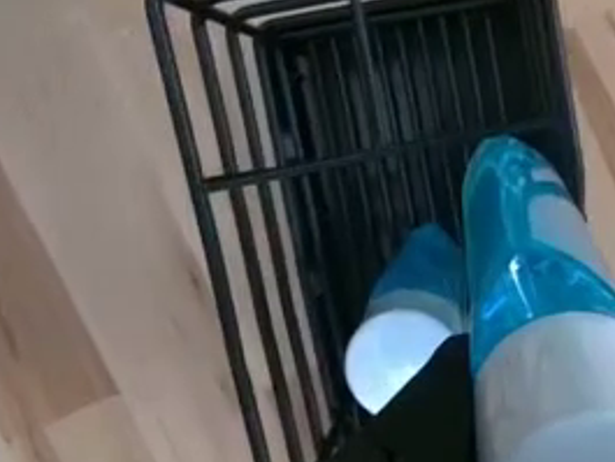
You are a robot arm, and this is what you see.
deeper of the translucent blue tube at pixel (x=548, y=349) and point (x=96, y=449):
Point (x=96, y=449)
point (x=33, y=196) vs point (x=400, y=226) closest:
Point (x=400, y=226)
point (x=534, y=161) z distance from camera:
132 millimetres
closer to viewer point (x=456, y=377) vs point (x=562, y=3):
Point (x=456, y=377)
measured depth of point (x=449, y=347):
98 millimetres
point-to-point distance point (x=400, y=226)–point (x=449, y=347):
127 millimetres
